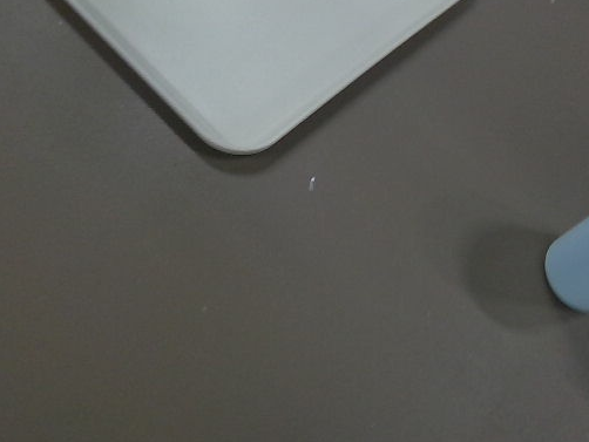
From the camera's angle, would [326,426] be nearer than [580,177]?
Yes

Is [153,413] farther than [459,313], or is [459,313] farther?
[459,313]

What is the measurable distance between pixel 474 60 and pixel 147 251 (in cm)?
30.2

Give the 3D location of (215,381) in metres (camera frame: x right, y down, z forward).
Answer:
(-0.045, 0.091, 0.308)

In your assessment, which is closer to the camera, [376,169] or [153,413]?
[153,413]

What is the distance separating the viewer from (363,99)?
0.403 metres

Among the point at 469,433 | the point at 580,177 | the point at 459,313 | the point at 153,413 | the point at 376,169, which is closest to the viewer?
the point at 153,413

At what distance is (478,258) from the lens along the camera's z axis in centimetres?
37.8

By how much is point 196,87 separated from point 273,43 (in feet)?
0.232

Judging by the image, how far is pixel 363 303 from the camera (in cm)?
34.5

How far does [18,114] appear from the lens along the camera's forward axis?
1.101 ft

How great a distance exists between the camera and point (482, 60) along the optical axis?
446mm

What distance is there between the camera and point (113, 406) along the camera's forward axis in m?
0.291

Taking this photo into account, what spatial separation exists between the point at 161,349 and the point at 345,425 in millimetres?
114

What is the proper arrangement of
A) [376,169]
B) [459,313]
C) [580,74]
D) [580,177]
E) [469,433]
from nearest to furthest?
1. [469,433]
2. [459,313]
3. [376,169]
4. [580,177]
5. [580,74]

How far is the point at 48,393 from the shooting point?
0.286 m

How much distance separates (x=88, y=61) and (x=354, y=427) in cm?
28.5

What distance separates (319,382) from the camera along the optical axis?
321 millimetres

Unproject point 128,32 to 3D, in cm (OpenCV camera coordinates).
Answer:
(-11.3, -12.9, 37.3)

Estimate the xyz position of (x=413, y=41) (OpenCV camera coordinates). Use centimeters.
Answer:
(9.5, -14.3, 43.5)

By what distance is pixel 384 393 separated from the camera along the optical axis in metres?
0.328

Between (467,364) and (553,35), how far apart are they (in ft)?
1.013

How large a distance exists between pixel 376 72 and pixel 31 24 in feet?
0.793
